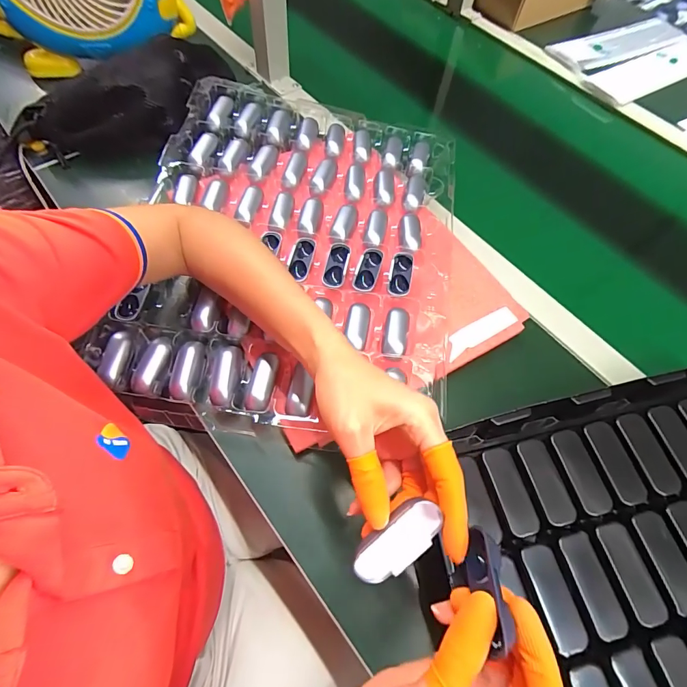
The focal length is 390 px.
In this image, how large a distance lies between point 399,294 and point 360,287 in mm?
41

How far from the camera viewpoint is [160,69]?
51.3 centimetres

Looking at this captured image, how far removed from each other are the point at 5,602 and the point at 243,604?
0.367 metres

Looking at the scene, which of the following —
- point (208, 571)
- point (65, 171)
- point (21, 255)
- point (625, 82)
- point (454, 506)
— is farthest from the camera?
point (625, 82)

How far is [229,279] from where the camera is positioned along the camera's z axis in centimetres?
32.8

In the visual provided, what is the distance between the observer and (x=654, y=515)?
301mm

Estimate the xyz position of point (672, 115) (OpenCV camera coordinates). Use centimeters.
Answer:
(54.5, -37.7, 64.9)

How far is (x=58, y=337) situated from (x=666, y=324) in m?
0.659

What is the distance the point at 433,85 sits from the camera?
31.63 inches

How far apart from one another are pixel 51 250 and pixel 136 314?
15.0cm

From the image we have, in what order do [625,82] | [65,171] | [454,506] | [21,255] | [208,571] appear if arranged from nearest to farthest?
[454,506]
[21,255]
[208,571]
[65,171]
[625,82]

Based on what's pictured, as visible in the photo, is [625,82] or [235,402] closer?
[235,402]

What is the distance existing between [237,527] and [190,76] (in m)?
0.591

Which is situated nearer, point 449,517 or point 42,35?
point 449,517

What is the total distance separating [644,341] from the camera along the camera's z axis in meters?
0.527

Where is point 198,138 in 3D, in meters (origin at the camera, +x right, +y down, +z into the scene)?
(-0.177, -0.250, 0.479)

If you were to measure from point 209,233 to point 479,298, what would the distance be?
11.13 inches

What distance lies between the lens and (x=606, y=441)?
0.327m

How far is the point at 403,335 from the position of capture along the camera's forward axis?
1.209ft

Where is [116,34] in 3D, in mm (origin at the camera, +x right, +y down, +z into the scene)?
(-321, -436, 554)

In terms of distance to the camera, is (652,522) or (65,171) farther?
(65,171)

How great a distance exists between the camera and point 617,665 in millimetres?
256

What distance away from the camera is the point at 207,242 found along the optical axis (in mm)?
339
